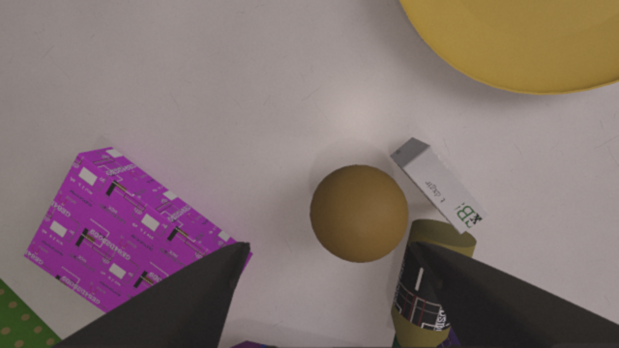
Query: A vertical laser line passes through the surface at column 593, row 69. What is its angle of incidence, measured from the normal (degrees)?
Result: 23
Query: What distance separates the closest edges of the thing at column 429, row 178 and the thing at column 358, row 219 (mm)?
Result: 9
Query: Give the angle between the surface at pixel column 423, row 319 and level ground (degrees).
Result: 17
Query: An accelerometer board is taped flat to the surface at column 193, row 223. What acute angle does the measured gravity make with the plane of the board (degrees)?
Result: 0
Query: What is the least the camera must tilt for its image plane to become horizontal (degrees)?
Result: 15
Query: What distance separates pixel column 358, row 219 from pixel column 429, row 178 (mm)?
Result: 55
